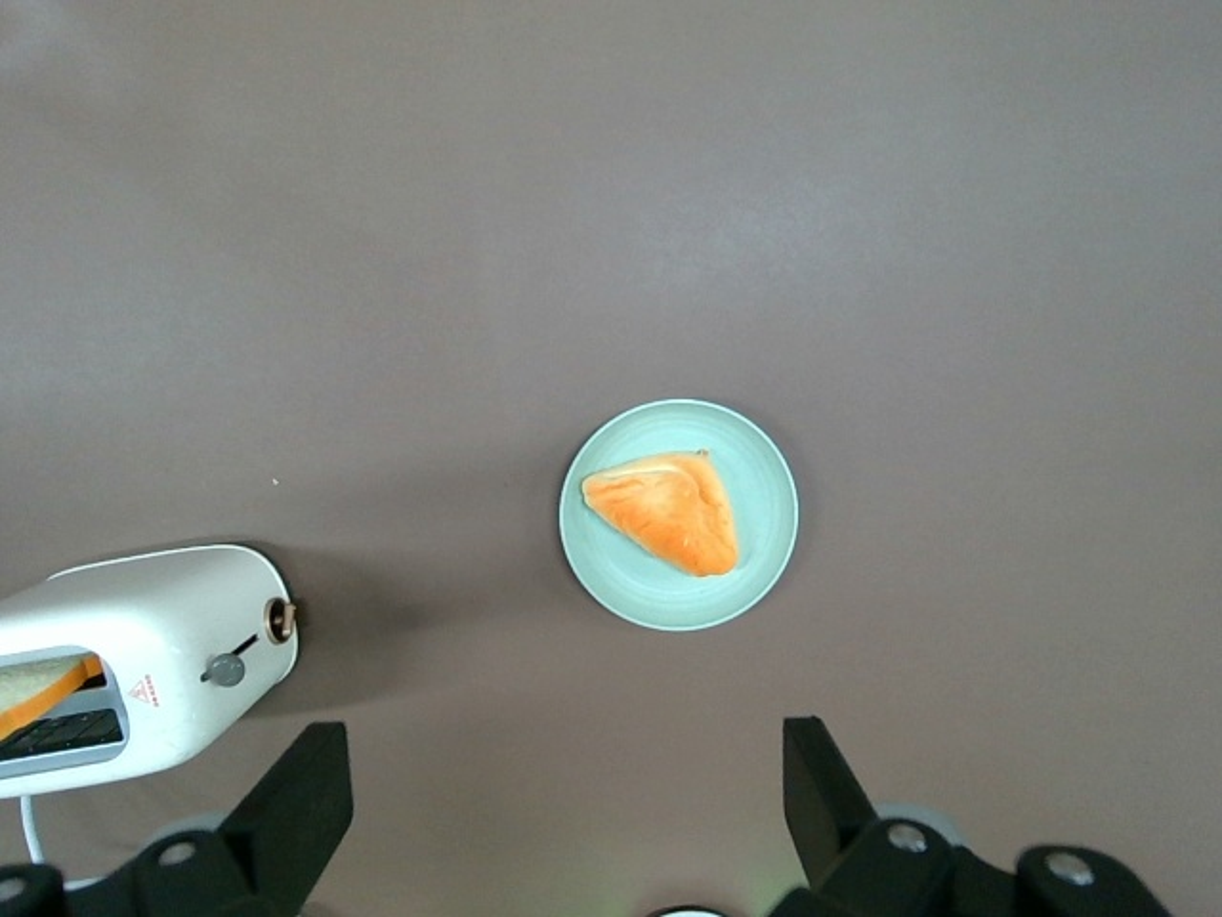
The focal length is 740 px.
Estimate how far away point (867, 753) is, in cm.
67.5
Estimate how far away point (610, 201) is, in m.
0.60
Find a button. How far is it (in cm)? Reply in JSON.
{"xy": [226, 669], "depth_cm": 51.6}
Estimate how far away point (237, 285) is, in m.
0.62
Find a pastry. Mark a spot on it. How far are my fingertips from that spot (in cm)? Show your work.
Where the fingertips would meet: pixel (573, 713), depth ≈ 15.5 cm
Pastry: pixel (669, 514), depth ≈ 59.3 cm
Forward = object depth - fingertip depth = 59.3 - 15.5 = 43.8 cm
Right of the fingertips ≈ 5.0 cm
Down from the fingertips ≈ -0.9 cm
Straight-line distance = √(forward² + right² + down²) = √(43.8² + 5.0² + (-0.9)²) = 44.1 cm
